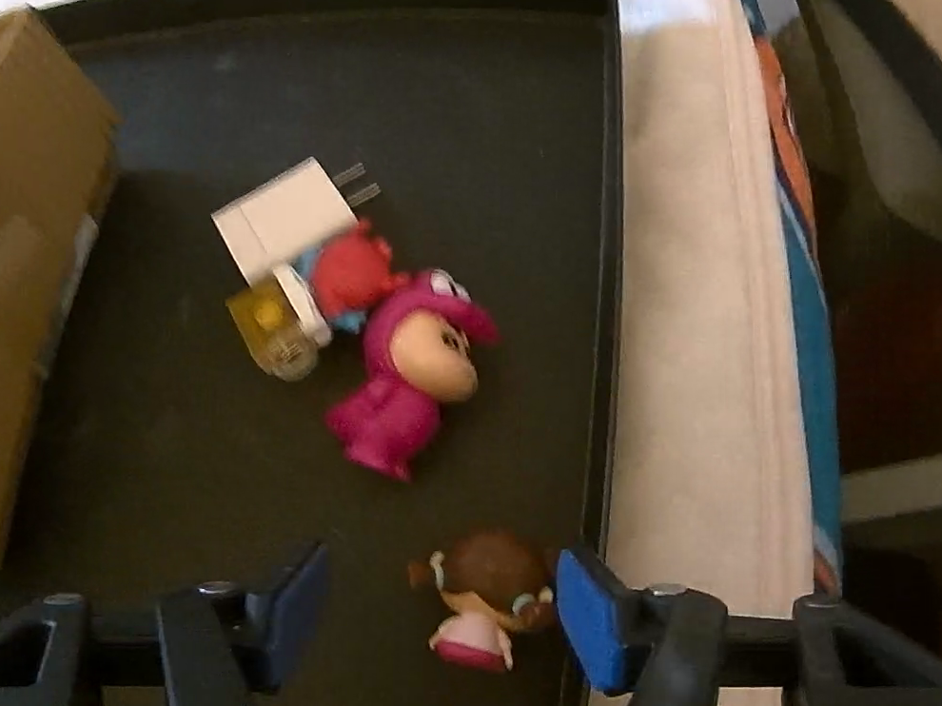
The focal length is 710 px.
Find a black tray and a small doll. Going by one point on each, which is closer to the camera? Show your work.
Black tray: at (468, 82), depth ≈ 28.8 cm
Small doll: at (421, 331), depth ≈ 21.3 cm
Compare the depths: 21.3 < 28.8
Closer: small doll
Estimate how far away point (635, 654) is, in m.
0.090
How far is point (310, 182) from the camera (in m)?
0.255
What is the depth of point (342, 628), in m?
0.215
